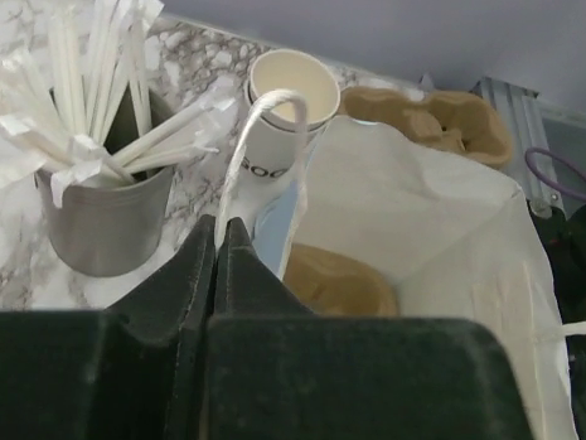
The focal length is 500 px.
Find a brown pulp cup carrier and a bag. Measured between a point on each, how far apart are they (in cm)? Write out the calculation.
Brown pulp cup carrier: pixel (456, 122), depth ≈ 60.4 cm
Bag: pixel (434, 218), depth ≈ 29.3 cm
Offset across the image ≈ 17.2 cm
Depth offset = 60.4 − 29.3 = 31.1 cm
Total distance = √(offset across the image² + depth offset²) = √(17.2² + 31.1²) = 35.5 cm
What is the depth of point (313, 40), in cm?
70.8
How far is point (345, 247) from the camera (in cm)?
35.1
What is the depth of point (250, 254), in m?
0.11
